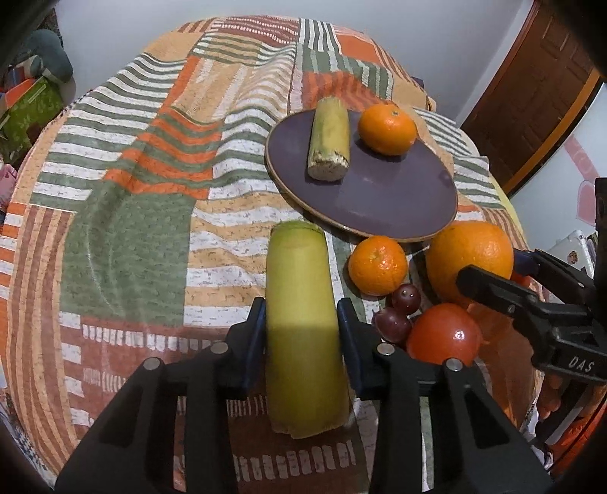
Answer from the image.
depth at the patterned cloth at (125, 236): 0.13 meters.
Euclidean distance the spot at pixel (197, 273) to the patterned cloth at (125, 236): 0.06 meters.
depth at the spot at pixel (146, 227): 0.14 meters.
measured depth of the spot at pixel (209, 296): 0.13 meters.
depth reading for the spot at pixel (378, 319): 0.13 meters.
closest between the spot at pixel (348, 290) and the spot at pixel (397, 175): The spot at pixel (348, 290).
the spot at pixel (139, 292) depth value: 0.11 meters.
